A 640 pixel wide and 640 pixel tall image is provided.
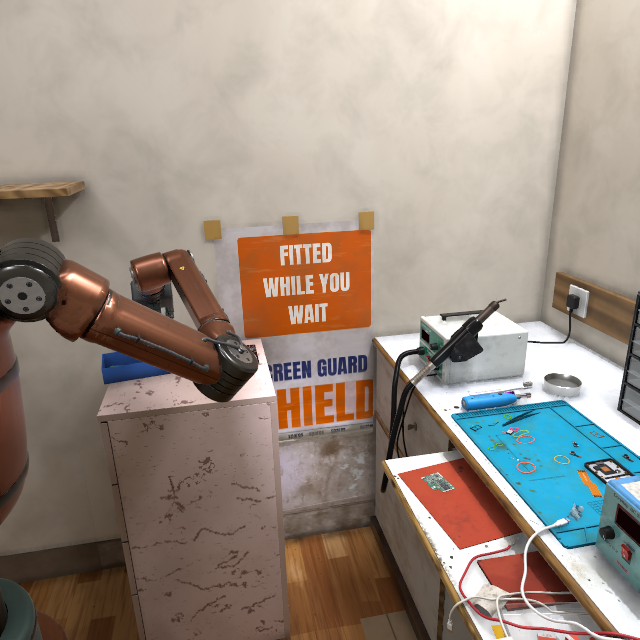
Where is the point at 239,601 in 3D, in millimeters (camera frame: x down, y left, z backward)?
(792, 227, -1524)

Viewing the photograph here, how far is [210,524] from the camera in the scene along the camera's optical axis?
1423 mm

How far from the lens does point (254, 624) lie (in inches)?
61.48

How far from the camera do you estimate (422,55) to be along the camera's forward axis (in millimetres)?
1543

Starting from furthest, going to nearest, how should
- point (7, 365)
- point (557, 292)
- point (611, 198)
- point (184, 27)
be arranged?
point (557, 292) → point (611, 198) → point (184, 27) → point (7, 365)

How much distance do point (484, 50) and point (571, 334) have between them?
908mm

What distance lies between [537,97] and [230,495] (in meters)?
1.463

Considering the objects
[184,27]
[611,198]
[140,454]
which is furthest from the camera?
[611,198]

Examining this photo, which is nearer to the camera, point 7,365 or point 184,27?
point 7,365

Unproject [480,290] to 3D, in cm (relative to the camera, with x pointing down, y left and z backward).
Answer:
(-9.9, -54.0, -182.1)

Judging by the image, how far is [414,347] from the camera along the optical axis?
5.598 ft

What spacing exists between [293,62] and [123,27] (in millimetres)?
442

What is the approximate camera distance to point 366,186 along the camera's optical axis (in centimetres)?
163.2

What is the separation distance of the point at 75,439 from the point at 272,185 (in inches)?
39.56

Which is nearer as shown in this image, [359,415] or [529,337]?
[529,337]

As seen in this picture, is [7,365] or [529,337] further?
[529,337]

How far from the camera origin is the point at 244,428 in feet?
4.436

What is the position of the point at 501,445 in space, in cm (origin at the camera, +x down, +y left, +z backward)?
(26.9, -39.0, -116.3)

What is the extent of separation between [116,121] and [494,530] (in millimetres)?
1338

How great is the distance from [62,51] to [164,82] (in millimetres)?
253

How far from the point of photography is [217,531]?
143.4 centimetres

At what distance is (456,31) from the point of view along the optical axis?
1.540m

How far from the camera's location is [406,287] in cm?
176.5
